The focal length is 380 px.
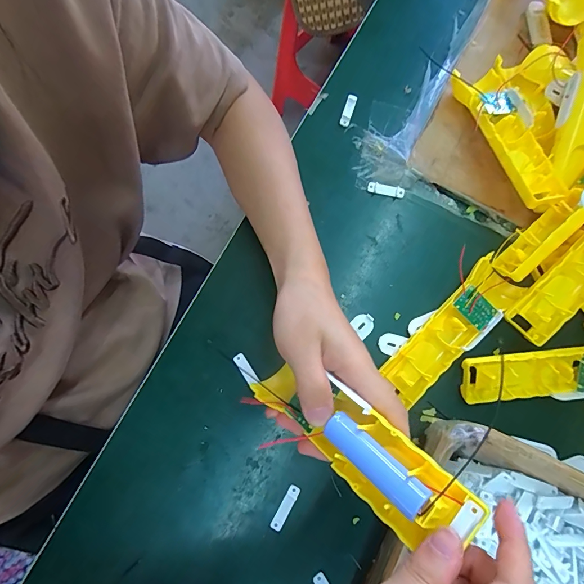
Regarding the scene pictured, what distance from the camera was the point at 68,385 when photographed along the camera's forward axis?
0.374m

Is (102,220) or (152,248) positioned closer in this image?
(102,220)

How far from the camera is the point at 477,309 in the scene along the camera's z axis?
33.5cm

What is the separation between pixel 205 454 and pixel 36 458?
0.178 m

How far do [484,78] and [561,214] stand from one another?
171 millimetres

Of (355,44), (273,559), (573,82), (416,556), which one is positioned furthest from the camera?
(355,44)

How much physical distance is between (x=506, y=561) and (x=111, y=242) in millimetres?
360

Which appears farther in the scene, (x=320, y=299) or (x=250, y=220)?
(x=250, y=220)

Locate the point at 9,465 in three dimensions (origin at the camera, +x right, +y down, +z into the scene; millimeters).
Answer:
(-263, 163, 364)

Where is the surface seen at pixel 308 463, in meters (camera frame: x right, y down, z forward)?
(0.014, 0.150, 0.327)

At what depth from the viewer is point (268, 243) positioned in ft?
1.019

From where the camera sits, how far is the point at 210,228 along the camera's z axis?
3.766 feet

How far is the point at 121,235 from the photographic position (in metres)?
0.355

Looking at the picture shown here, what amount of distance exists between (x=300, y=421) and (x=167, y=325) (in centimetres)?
25.7

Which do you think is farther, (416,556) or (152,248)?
(152,248)

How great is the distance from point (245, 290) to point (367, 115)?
22.6cm

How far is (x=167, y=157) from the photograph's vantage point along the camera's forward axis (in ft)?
1.214

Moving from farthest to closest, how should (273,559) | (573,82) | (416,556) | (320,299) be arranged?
1. (573,82)
2. (273,559)
3. (320,299)
4. (416,556)

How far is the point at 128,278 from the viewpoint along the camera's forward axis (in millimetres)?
422

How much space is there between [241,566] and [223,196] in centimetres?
100.6

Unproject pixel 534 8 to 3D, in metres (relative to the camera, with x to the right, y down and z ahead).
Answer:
(0.272, -0.316, 0.427)

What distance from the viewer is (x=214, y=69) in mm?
321

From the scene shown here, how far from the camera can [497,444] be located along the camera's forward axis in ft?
0.840
